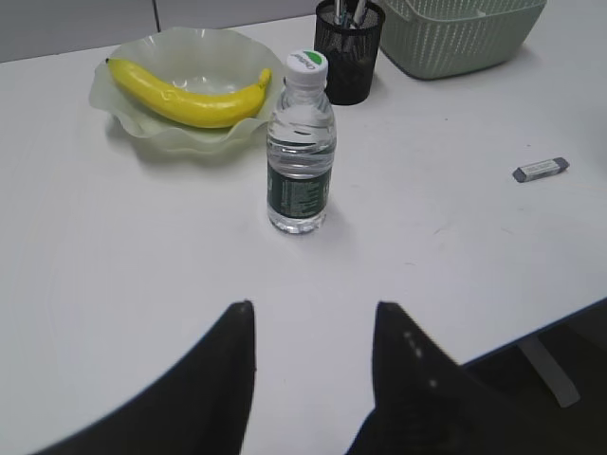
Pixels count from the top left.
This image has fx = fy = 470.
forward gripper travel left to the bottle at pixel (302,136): 262 millimetres
